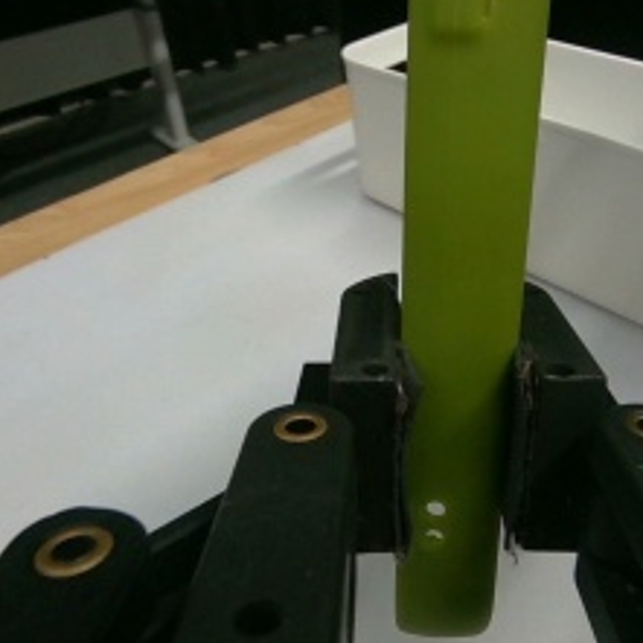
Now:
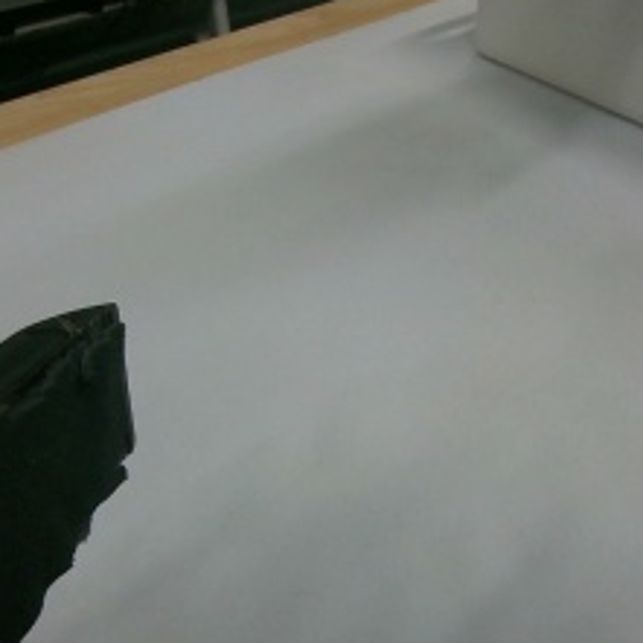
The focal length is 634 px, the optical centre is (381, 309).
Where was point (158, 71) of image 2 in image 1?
[20, 238]
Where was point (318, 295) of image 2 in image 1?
hidden
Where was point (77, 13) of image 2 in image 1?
[35, 116]
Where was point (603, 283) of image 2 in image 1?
hidden
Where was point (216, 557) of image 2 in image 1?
out of view
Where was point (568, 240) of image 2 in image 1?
hidden
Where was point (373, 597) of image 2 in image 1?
out of view
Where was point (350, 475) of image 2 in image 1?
out of view
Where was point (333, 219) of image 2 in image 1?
[159, 454]
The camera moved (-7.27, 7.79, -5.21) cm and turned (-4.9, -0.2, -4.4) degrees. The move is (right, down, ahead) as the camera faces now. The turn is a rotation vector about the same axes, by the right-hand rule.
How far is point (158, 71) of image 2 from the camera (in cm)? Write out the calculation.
Same point in image 1: (20, 238)
Lens distortion: small
Without the rotation = (20, 238) rotated by (4.9, 0.2, 4.4) degrees = (26, 155)
Shift in x = 26 − 158 = -132 px
Pixels from centre = 26 − 381 = -355 px
Depth = (focal length × move right − pixels from centre × move ahead) / shift = (634 × (-7.27) − (-355) × (-5.21)) / (-132) = (-4609.18 − 1849.55) / (-132) = -6458.73 / (-132) = 48.9 cm
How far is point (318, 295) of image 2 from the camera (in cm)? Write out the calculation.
Same point in image 1: hidden, so can't triangulate
Estimated depth ≈ 28.7 cm
